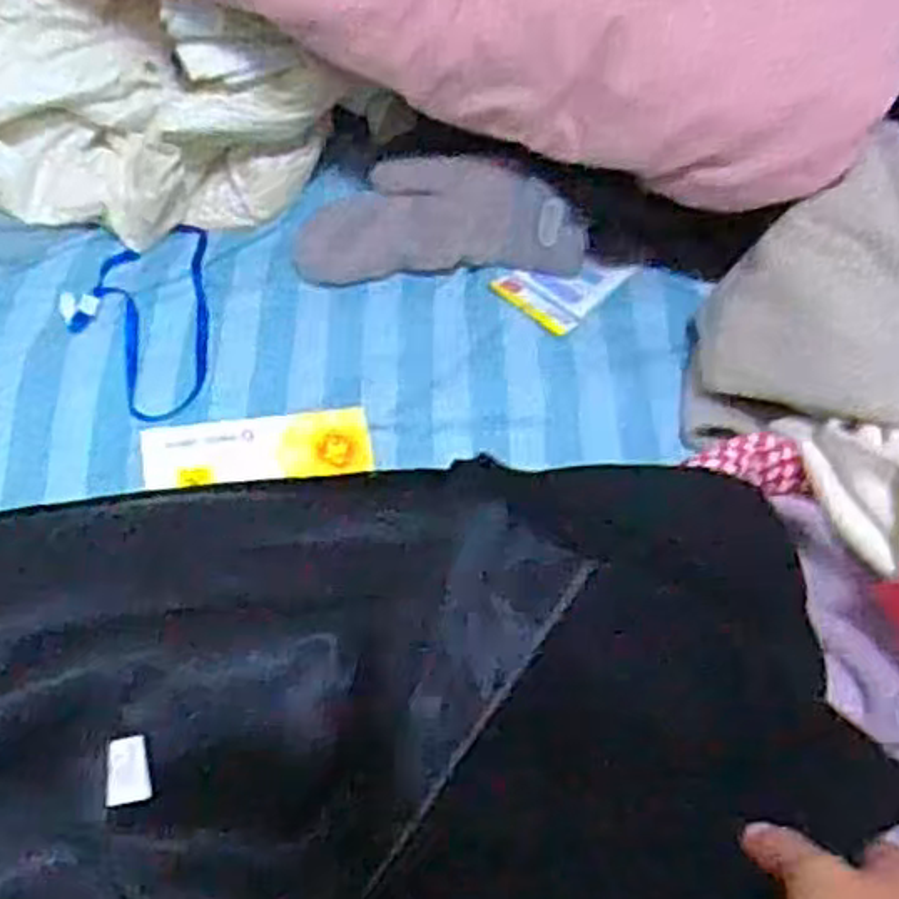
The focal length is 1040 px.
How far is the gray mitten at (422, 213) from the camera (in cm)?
77.6
